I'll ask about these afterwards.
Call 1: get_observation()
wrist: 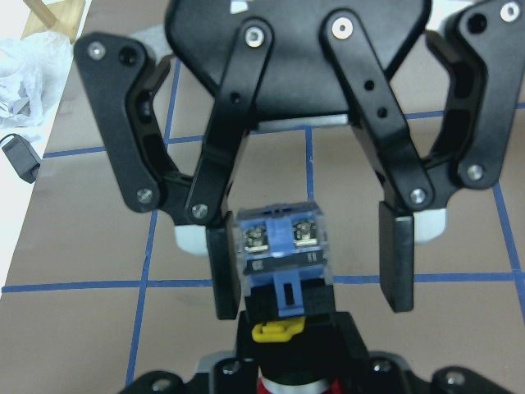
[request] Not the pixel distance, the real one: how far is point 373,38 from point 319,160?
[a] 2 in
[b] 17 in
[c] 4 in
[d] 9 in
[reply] b
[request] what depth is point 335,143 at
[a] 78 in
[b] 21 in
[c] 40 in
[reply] b
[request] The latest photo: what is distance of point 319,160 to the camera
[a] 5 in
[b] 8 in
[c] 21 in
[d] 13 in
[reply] c
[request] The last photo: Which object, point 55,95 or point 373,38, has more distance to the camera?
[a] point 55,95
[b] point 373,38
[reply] a
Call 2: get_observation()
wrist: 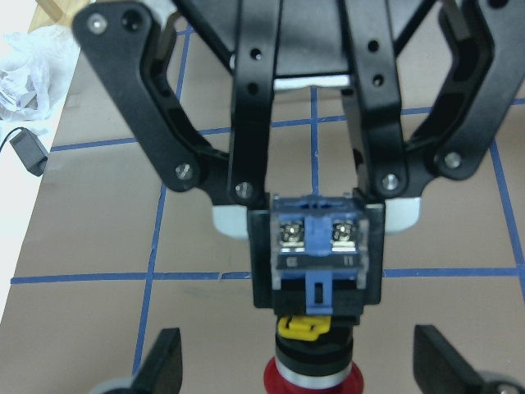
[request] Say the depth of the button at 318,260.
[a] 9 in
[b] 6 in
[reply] b
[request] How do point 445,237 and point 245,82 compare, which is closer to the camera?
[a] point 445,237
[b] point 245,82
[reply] b
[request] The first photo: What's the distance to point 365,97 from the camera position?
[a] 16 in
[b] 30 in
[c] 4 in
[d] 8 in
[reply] c
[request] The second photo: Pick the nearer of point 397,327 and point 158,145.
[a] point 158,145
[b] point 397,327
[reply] a
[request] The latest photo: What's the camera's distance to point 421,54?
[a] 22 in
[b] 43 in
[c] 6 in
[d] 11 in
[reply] a
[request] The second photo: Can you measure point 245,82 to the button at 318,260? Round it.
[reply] 3 in
